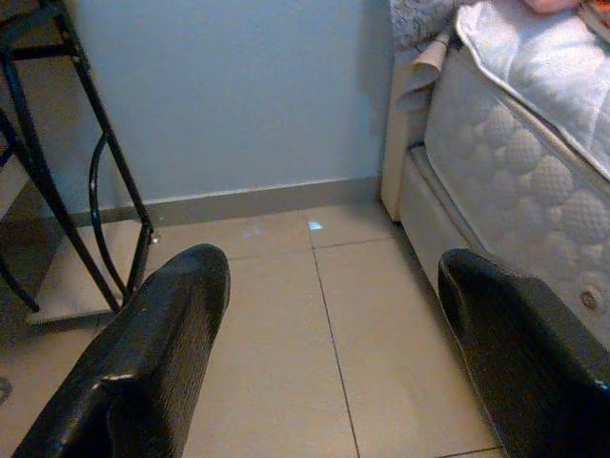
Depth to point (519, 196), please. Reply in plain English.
In this image, the depth of point (519, 196) is roughly 20.0 inches.

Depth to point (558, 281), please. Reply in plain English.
In this image, the depth of point (558, 281) is roughly 18.1 inches.

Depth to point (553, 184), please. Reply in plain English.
In this image, the depth of point (553, 184) is roughly 18.0 inches.

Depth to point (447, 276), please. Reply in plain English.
In this image, the depth of point (447, 276) is roughly 3.8 inches.

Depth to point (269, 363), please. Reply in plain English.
In this image, the depth of point (269, 363) is roughly 31.8 inches.

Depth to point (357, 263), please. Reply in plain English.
In this image, the depth of point (357, 263) is roughly 40.3 inches.

